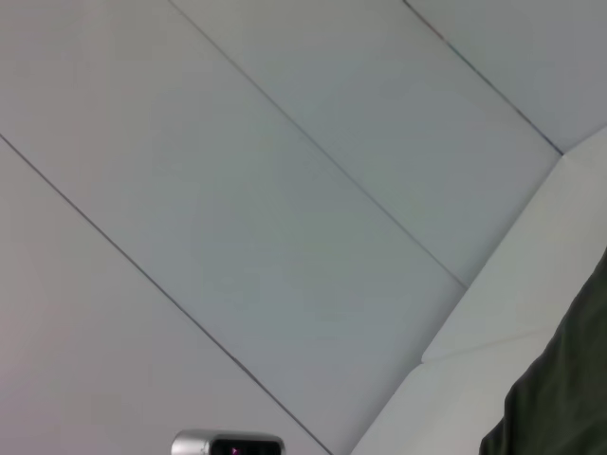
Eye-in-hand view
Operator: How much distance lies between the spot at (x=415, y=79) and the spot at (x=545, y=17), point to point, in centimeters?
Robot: 26.0 centimeters
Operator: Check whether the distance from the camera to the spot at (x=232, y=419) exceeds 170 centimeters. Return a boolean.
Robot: false
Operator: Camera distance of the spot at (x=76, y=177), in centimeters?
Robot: 91.6 centimeters
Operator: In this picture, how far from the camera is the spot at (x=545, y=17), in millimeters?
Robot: 1057 millimeters
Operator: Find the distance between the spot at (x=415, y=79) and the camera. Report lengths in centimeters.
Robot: 118.7 centimeters
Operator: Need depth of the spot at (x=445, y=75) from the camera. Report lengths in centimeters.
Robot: 120.8 centimeters
